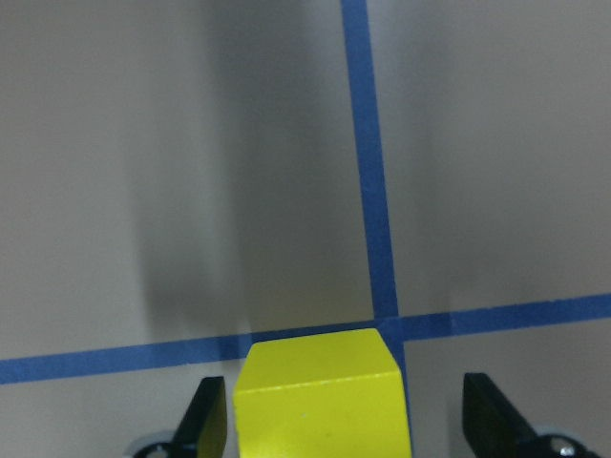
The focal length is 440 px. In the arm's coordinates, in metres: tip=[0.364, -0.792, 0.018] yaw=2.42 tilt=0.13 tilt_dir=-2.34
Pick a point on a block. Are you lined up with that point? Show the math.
Block: at (319, 395)
Where the gripper would land: (342, 389)
Gap right in the image: about -0.009 m
Gap up in the image: about 0.009 m
Image right, in the arm's axes = (cos(yaw), sin(yaw)) = (cos(2.42), sin(2.42)) = (-0.751, 0.661)
Image up, in the arm's axes = (-sin(yaw), cos(yaw)) = (-0.661, -0.751)
Move = gap right * image right + gap up * image up = -0.009 * (-0.751, 0.661) + 0.009 * (-0.661, -0.751) = (0.001, -0.013) m
Goal = tip + move = (0.364, -0.792) + (0.001, -0.013) = (0.365, -0.805) m
Distance to move = sqrt(0.001^2 + (-0.013)^2) = 0.013 m
Lined up (within 0.02 m)? 0.013 < 0.02, so yes
